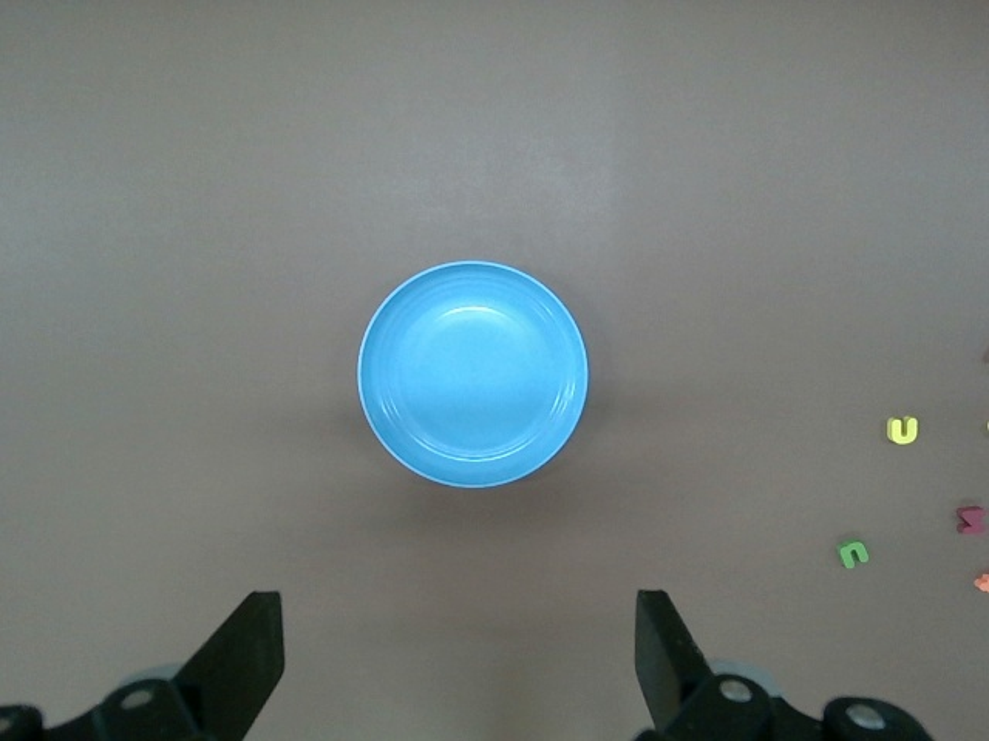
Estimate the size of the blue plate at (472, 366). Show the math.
Actual span: about 19.7 cm
Edge pixels: (392, 293), (553, 455)
Span in pixels = sqrt((553 - 392)^2 + (455 - 293)^2) = 228 px
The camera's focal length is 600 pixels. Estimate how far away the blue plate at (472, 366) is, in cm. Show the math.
Distance = focal length * actual span / span in pixels = 600 * 19.7 / 228 = 51.8 cm
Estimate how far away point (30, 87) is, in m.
0.49
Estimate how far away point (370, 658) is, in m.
0.58
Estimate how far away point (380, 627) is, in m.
0.57
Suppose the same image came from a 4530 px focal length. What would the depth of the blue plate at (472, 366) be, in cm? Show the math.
Distance = focal length * actual span / span in pixels = 4530 * 19.7 / 228 = 391.4 cm
